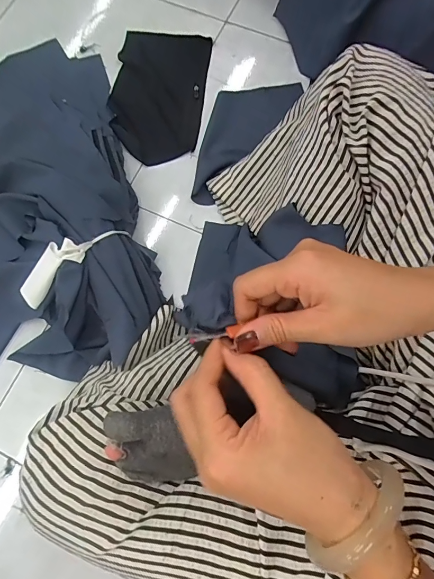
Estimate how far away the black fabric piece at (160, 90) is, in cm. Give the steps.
Edges: (154, 32), (154, 166)
Actual size ~ 22.8 cm
Size in pixels = 166 - 32 = 134 px
Focal length ~ 380 px
Depth = focal length * actual size / size in pixels = 380 * 22.8 / 134 = 64.7 cm
